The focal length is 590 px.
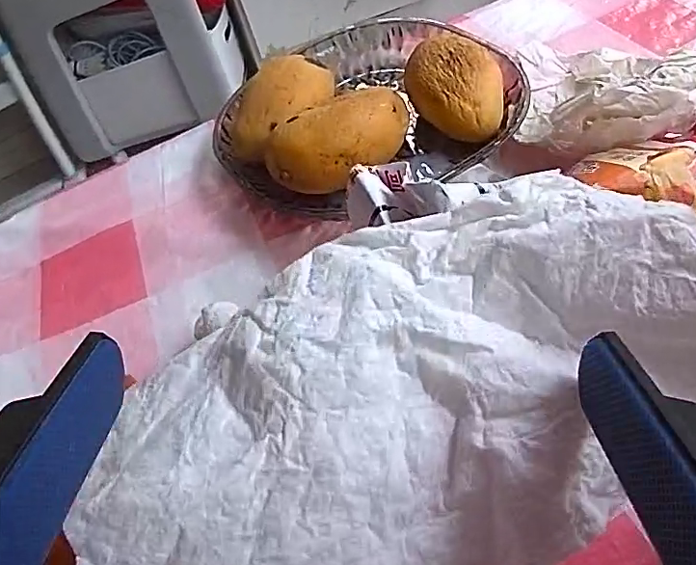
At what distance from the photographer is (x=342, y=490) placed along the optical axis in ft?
0.370

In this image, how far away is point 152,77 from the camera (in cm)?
93.8

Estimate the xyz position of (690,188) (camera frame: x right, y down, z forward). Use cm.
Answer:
(11.5, -2.7, 17.4)

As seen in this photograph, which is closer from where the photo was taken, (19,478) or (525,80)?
(19,478)

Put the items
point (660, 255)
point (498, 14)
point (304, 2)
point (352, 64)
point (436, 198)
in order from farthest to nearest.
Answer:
point (304, 2) > point (498, 14) > point (352, 64) > point (436, 198) > point (660, 255)

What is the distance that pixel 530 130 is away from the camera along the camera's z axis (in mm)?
234

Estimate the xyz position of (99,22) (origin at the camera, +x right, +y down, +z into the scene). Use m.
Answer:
(-0.427, -0.427, 0.878)

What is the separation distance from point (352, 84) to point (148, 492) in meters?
0.231

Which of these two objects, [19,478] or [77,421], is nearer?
[19,478]

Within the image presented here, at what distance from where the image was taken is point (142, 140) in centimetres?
103.1

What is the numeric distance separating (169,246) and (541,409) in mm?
196

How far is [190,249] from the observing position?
258 millimetres

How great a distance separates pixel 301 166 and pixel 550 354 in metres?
0.145

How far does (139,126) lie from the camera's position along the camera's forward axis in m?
1.003

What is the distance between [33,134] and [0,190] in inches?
6.00

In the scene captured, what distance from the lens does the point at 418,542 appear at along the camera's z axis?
110 mm

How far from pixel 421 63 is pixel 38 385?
0.224m

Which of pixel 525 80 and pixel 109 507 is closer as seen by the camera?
pixel 109 507

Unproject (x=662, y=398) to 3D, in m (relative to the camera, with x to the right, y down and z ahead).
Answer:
(0.052, 0.021, 0.088)

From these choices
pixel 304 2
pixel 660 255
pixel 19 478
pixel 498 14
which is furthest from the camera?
pixel 304 2

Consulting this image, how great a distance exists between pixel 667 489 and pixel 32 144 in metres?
1.349

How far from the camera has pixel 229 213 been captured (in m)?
0.266

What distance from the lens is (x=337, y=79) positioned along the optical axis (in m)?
0.290
